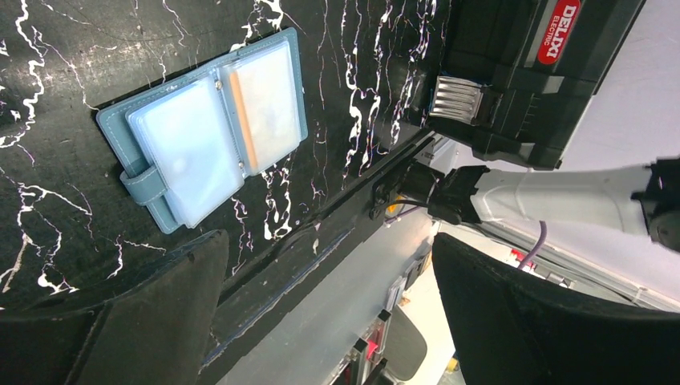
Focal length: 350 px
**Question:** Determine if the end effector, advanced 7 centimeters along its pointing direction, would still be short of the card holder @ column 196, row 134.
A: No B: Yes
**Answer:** B

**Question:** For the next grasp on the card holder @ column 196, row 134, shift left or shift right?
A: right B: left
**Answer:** B

